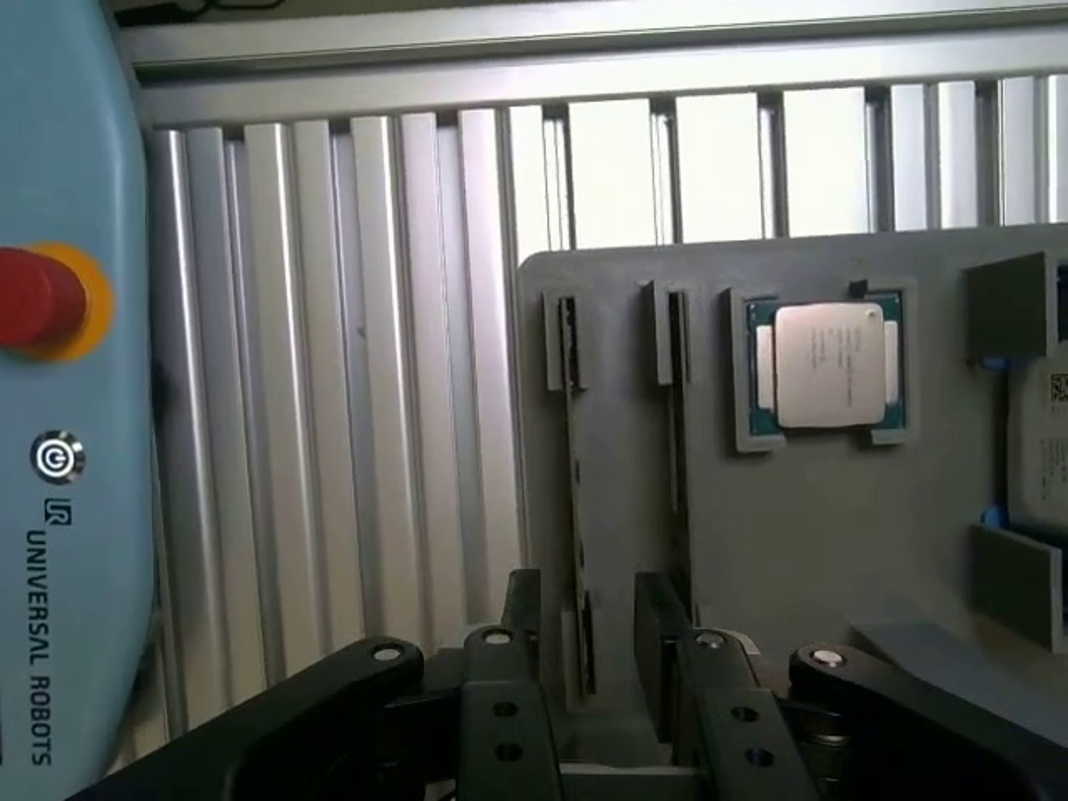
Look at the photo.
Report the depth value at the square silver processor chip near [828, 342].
Roughly 223 millimeters.
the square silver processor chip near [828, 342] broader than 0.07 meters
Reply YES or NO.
NO
